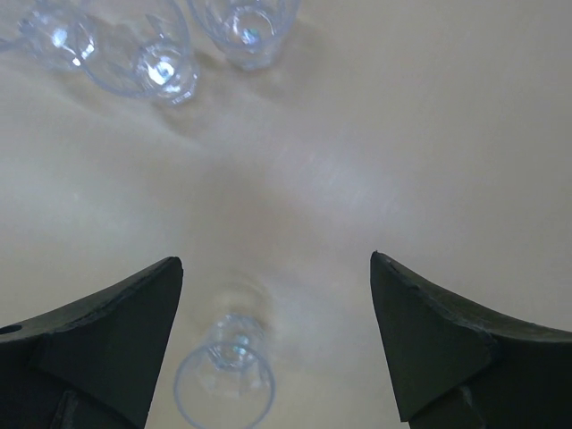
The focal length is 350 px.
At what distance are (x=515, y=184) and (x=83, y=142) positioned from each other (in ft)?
1.135

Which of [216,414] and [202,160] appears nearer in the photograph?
[202,160]

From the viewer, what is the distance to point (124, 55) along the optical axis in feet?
0.863

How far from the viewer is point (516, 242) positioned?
29.3 centimetres

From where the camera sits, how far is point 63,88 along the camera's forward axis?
0.265 metres

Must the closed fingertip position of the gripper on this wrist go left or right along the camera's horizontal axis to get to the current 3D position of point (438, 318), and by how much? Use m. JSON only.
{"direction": "right", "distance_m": 0.041}

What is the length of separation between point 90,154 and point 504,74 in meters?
0.331

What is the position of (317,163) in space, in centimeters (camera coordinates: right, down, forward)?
(2.4, -4.2, 27.9)

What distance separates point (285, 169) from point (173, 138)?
0.089 metres

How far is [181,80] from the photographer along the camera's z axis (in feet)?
0.869

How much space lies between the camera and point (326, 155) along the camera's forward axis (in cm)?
27.8

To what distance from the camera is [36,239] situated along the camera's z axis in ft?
0.908

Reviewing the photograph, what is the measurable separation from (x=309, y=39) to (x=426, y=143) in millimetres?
122

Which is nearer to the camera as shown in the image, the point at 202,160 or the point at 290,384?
the point at 202,160

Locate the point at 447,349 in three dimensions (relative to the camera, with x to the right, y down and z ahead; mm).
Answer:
(36, 30, 79)

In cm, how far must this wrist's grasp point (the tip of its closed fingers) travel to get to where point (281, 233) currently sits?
13.5

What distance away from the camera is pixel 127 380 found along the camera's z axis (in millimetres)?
99

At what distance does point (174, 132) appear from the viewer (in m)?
0.272

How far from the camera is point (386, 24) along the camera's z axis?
0.883 ft

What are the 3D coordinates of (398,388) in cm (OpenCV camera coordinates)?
(3.6, 5.6, 11.5)

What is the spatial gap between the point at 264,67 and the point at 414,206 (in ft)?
0.526

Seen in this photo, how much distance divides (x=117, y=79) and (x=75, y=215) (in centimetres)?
11.1

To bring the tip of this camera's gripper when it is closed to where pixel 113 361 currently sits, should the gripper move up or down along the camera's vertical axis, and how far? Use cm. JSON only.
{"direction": "down", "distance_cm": 1.8}

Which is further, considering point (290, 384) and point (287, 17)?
point (290, 384)

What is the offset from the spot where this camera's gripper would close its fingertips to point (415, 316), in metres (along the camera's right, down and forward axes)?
(0.041, 0.009, -0.051)
